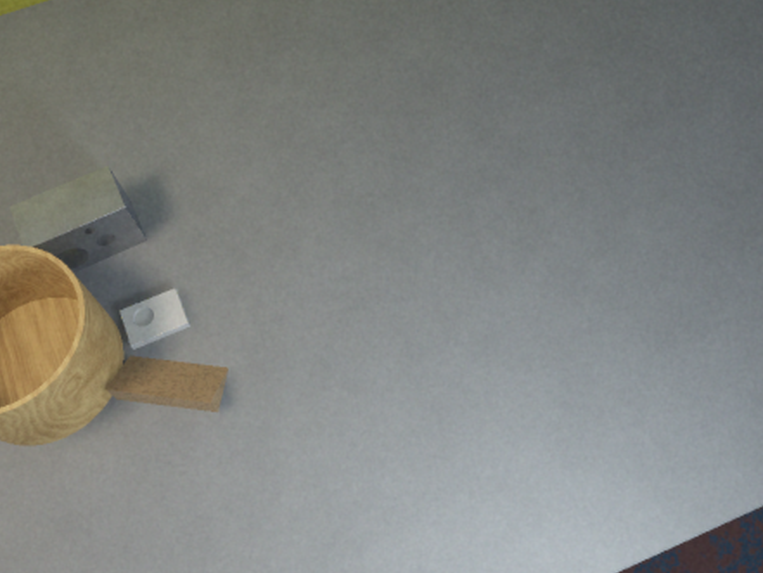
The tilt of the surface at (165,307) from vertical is 90 deg.
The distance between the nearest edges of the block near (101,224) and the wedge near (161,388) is 12.2 centimeters.
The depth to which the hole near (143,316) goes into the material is 0.5 centimeters.
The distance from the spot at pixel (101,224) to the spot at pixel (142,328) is 11.7 centimeters.
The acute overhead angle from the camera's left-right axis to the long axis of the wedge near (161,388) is 8 deg.
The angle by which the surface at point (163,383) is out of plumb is 55 deg.
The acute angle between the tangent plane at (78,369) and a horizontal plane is 90 deg.
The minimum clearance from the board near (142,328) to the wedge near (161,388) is 0.7 centimeters.
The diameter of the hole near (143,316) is 2.3 centimeters.
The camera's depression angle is 65 deg.
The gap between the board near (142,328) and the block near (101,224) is 7.3 centimeters.
